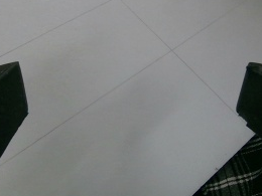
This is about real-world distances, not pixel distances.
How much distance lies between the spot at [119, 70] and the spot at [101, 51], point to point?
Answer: around 2.8 centimeters
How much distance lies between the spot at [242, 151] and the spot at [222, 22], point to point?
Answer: around 14.1 centimeters
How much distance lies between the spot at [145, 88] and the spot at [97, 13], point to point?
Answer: around 10.3 centimeters
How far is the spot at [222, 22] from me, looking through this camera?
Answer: around 24.7 centimeters
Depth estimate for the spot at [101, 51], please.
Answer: around 21.6 centimeters
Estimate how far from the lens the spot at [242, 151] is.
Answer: around 19.4 centimeters
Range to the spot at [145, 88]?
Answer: around 20.5 centimeters
